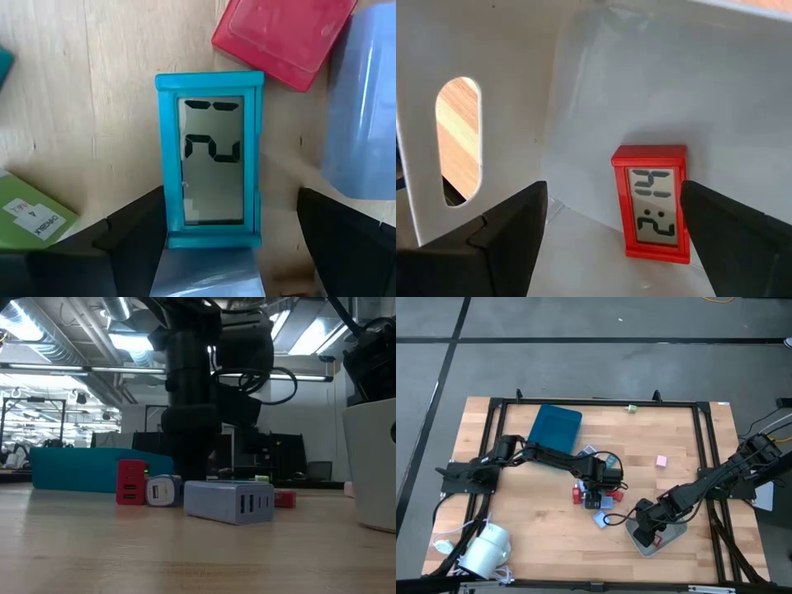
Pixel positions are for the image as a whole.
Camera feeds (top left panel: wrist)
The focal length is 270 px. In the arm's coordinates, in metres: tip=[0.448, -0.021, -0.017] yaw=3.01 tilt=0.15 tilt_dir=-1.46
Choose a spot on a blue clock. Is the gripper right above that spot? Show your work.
Blue clock: pixel (210, 161)
Spot straight below the gripper: (233, 197)
Offset right in the picture ≈ -0.009 m
Offset up in the picture ≈ 0.019 m
Picture right, in the arm's axes = (cos(yaw), sin(yaw)) = (cos(3.01), sin(3.01)) = (-0.991, 0.131)
Picture up, in the arm's axes = (-sin(yaw), cos(yaw)) = (-0.131, -0.991)
Move = offset right × picture right + offset up × picture up = -0.009 × (-0.991, 0.131) + 0.019 × (-0.131, -0.991) = (0.006, -0.020) m
New position = tip + move = (0.448, -0.021) + (0.006, -0.020) = (0.454, -0.041) m
Length of the move = √(0.006² + (-0.020)²) = 0.021 m
Lined up (within 0.02 m)? 0.021 ≥ 0.02, so no
